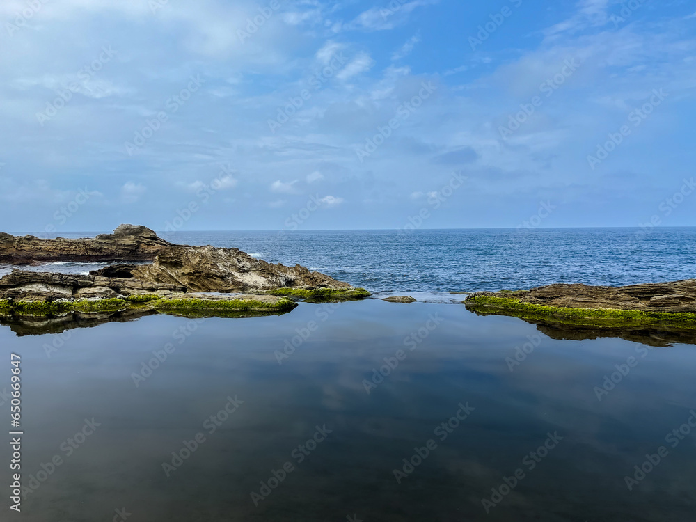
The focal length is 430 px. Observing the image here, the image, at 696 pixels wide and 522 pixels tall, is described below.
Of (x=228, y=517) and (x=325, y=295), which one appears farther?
(x=325, y=295)

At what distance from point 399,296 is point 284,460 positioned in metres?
25.3

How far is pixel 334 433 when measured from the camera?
11727 millimetres

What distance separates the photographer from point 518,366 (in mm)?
17312

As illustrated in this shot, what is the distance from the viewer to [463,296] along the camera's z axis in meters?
35.7

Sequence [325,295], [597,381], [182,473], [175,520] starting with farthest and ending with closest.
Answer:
[325,295] > [597,381] > [182,473] > [175,520]

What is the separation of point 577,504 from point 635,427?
4.74 metres

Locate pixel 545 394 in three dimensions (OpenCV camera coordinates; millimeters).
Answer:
(6608, 4464, 14477)

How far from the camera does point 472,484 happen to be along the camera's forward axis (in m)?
9.59

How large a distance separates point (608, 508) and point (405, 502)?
4.15 metres

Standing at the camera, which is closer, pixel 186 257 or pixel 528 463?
pixel 528 463

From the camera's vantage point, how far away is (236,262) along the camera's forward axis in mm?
39531

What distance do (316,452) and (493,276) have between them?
4612cm

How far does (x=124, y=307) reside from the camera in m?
29.7

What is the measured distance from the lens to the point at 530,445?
36.6 ft

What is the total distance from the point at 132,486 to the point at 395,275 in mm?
45728

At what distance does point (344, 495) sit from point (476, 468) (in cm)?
325

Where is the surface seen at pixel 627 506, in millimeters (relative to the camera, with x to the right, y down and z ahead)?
(5773, 5068, 8930)

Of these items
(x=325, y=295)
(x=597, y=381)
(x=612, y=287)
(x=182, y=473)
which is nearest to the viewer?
(x=182, y=473)

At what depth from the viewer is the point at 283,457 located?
10.6 m

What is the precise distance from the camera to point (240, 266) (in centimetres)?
3941

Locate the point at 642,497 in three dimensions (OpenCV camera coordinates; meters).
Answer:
(6.27, 5.04, 9.20)
